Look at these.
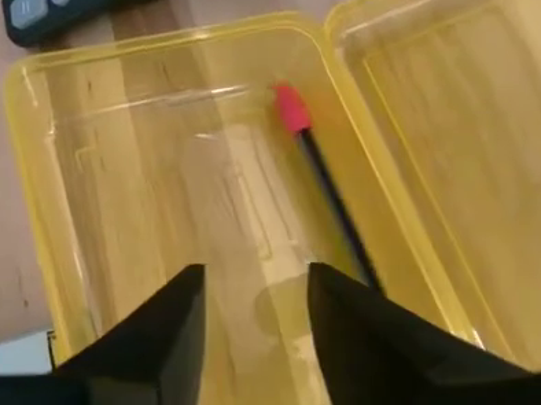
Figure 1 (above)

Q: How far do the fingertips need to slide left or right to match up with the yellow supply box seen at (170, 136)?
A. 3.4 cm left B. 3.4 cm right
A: A
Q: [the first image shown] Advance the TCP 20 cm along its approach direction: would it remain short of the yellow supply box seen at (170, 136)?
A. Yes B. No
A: B
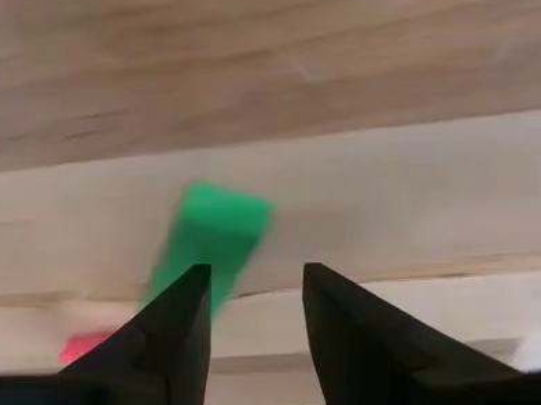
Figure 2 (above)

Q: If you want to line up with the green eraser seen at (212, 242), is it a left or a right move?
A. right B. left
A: B
